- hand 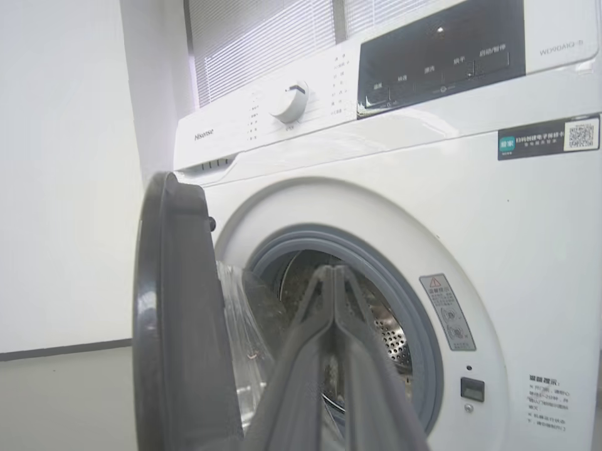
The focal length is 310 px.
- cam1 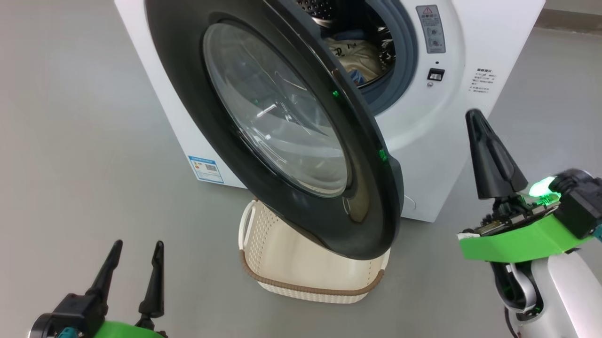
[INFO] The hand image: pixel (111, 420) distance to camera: 1056 mm
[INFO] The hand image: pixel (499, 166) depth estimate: 234 mm
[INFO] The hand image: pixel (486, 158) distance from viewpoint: 240 mm
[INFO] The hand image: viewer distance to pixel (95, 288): 1644 mm
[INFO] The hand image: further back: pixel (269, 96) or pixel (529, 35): Pixel (269, 96)
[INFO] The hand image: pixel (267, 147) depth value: 416 mm
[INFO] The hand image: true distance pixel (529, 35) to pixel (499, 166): 103 mm
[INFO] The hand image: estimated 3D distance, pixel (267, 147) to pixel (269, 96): 64 mm
